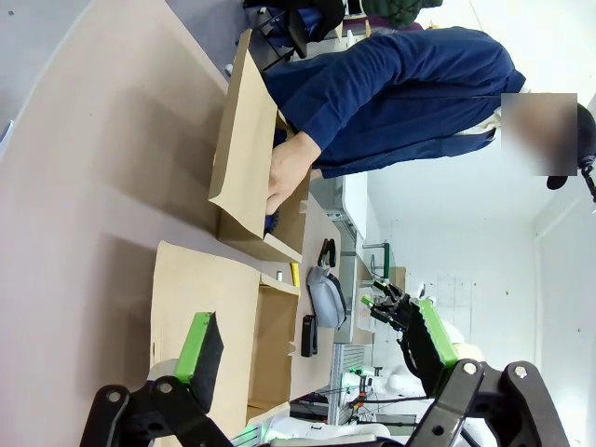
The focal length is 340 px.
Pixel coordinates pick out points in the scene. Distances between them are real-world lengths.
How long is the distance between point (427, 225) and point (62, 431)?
12.607 feet

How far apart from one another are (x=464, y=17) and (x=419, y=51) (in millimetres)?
2007

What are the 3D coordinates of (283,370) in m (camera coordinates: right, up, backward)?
(-0.029, -0.283, -0.636)

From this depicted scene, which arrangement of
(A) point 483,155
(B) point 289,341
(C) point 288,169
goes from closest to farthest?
(C) point 288,169 < (B) point 289,341 < (A) point 483,155

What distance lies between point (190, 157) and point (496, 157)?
2.949 meters

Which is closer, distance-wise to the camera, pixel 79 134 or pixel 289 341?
pixel 79 134

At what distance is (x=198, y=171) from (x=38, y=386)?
37.6 cm

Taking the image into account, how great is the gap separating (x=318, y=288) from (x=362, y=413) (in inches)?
75.72

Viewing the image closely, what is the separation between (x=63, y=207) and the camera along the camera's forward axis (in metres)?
0.285

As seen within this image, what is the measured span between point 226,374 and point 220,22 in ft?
6.802

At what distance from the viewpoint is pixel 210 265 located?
1.321 feet

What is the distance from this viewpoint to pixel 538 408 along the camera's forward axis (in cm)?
6.9

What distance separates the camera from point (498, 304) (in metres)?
3.064

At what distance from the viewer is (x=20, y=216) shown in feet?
0.776

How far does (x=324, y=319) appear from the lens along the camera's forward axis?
40.62 inches

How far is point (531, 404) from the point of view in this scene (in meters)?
0.071

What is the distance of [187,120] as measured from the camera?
47.2 centimetres

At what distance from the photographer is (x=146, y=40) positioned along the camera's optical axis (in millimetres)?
376

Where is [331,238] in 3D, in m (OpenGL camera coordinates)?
(0.117, -0.036, -1.158)

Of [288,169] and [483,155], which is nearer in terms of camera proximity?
[288,169]

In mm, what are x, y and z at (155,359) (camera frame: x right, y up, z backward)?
(-145, -134, -305)

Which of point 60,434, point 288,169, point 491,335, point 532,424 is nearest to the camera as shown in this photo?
point 532,424
